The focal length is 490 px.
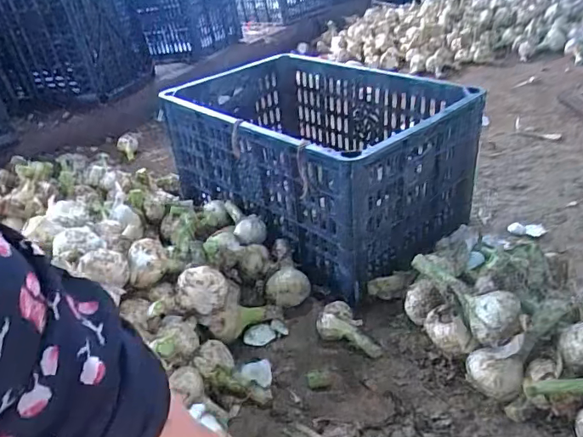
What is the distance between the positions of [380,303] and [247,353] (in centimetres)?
18.9

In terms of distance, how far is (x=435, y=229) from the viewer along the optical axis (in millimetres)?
770

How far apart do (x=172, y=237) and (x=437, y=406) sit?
0.483m

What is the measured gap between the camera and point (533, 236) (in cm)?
76.6

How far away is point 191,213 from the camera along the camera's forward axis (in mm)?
773

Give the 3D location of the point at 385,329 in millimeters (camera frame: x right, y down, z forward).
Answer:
(123, 145, 639)

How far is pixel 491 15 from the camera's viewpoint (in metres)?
1.696

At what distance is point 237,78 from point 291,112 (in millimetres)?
202

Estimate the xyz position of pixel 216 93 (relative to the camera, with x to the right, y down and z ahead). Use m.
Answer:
(-0.146, -0.241, 0.949)

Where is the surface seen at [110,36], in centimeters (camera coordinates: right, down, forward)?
(-49.2, -49.4, 133.3)

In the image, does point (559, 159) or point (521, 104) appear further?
point (521, 104)

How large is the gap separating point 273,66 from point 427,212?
0.474m

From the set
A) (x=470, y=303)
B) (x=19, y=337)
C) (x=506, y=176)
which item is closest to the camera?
(x=19, y=337)

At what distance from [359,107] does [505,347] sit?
517mm

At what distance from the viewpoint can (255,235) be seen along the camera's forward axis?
0.740 meters

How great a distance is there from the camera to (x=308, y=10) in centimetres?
227.6

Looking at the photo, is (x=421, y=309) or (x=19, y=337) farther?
(x=421, y=309)

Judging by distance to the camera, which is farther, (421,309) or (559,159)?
(559,159)

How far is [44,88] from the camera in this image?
1302 mm

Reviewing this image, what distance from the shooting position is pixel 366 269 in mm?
679

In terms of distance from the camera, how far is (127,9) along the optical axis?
1442 mm

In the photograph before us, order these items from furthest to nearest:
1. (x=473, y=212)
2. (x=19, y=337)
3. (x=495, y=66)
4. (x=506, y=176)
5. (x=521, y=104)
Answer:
(x=495, y=66) > (x=521, y=104) > (x=506, y=176) > (x=473, y=212) > (x=19, y=337)

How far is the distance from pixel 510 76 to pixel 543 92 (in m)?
0.138
